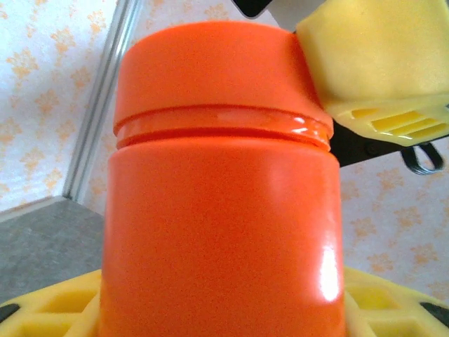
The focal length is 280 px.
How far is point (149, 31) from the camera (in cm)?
64.4
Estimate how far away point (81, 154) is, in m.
0.695
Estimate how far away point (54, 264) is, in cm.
46.3
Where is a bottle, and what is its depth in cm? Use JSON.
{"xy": [222, 232], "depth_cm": 4.9}
